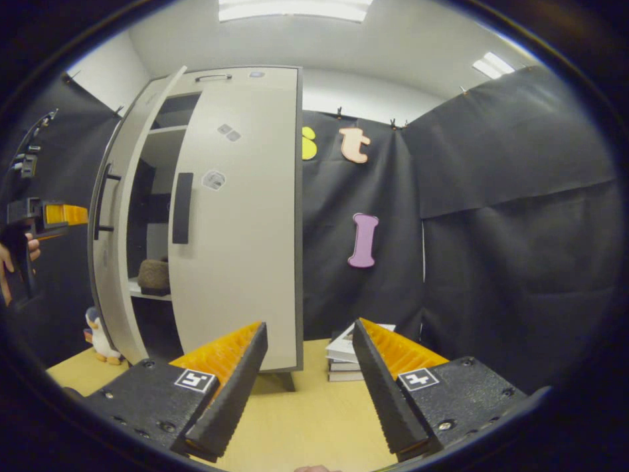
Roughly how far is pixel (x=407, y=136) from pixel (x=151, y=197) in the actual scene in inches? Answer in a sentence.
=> Pixel (x=151, y=197) lies at a distance from pixel (x=407, y=136) of about 54.5 in.
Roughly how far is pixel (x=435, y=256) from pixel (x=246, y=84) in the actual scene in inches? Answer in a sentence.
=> Pixel (x=246, y=84) lies at a distance from pixel (x=435, y=256) of about 45.5 in.
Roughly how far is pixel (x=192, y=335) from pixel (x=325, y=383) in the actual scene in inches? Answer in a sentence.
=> Pixel (x=325, y=383) lies at a distance from pixel (x=192, y=335) of about 16.8 in.
